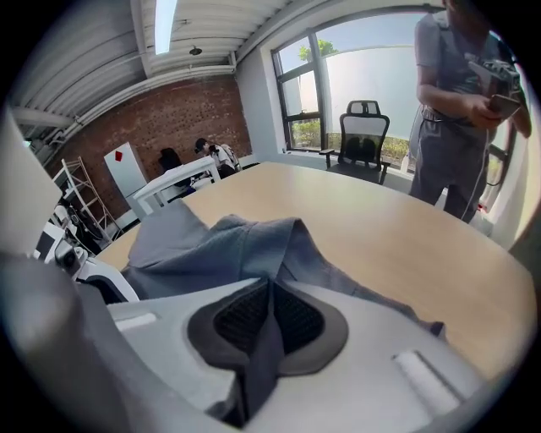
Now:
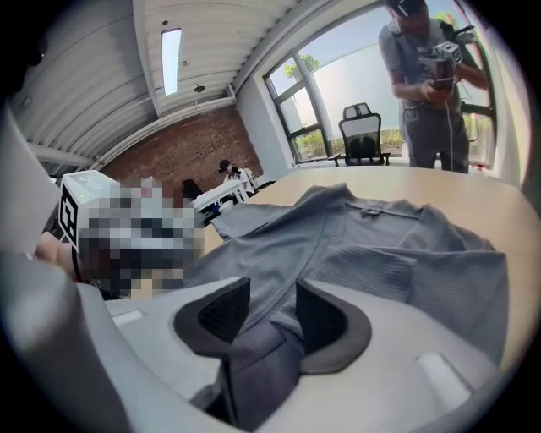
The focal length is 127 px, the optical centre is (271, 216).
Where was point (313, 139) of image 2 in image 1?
[311, 127]
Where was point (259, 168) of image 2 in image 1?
[248, 147]
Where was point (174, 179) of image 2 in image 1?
[153, 146]
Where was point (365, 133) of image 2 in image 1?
[367, 134]
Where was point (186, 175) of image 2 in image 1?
[167, 143]
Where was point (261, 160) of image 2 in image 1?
[252, 138]
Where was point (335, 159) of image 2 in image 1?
[327, 154]
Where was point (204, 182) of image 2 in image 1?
[185, 152]
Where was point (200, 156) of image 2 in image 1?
[185, 125]
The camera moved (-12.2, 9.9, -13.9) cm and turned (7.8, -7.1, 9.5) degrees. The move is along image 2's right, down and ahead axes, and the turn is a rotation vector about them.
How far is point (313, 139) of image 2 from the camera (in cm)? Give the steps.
In image 1: (311, 127)
Lens distortion: too large to triangulate
Depth by eye ≈ 224.6 cm
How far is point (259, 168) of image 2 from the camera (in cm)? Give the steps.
In image 1: (248, 147)
Lens distortion: too large to triangulate
Depth by eye ≈ 358.1 cm
